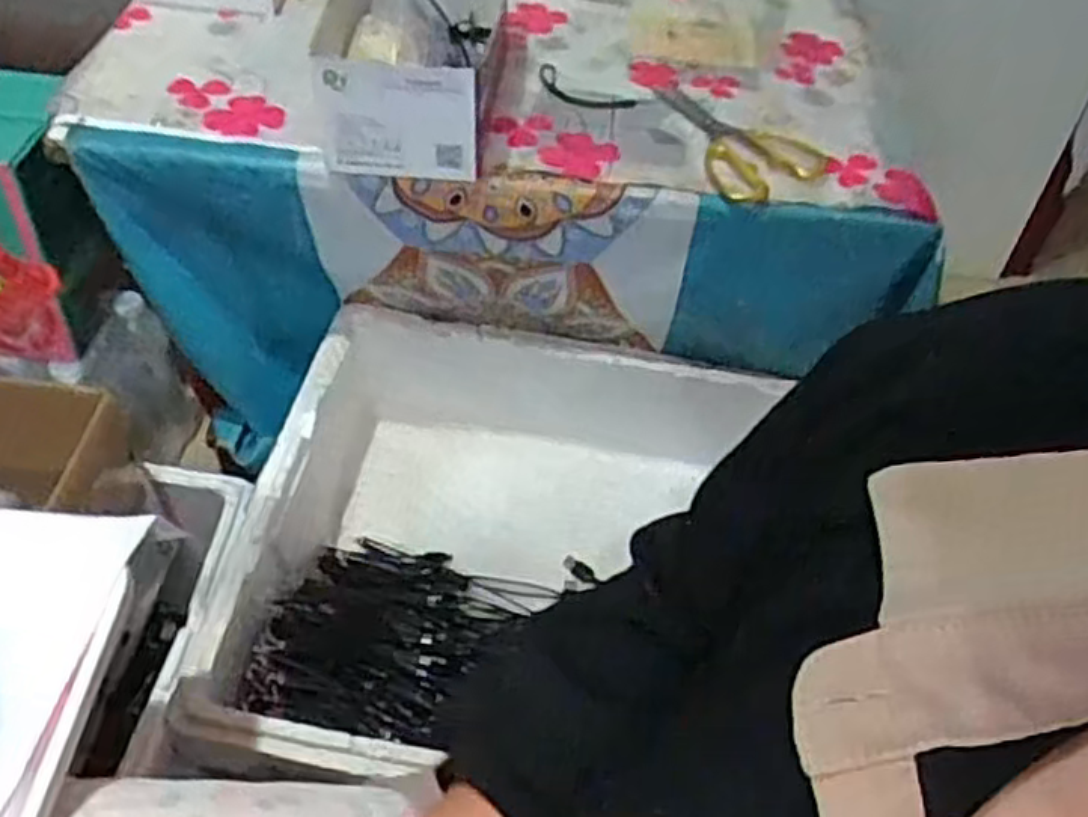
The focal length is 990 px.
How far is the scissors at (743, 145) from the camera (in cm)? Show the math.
Edge pixels: (653, 92), (830, 167)
Physical span across the line of sight ≈ 16.7 cm
Span in pixels = √((830 - 653)² + (167 - 92)²) = 192 px
Depth = focal length × physical span / span in pixels = 990 × 16.7 / 192 = 86.1 cm
